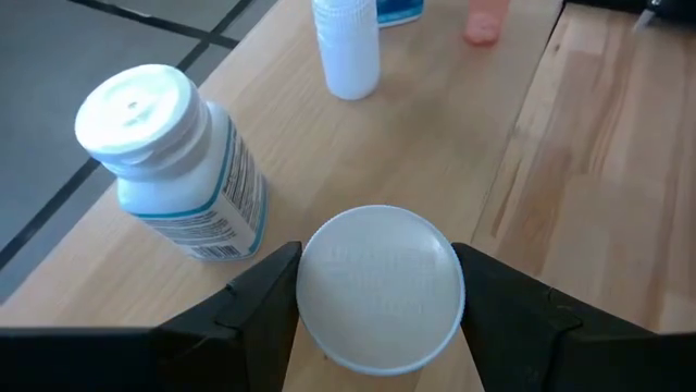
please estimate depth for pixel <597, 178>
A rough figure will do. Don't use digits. Thirty-three centimetres.
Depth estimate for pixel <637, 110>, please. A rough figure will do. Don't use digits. Thirty-six centimetres.
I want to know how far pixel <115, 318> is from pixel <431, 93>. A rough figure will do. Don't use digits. Twenty-one centimetres.
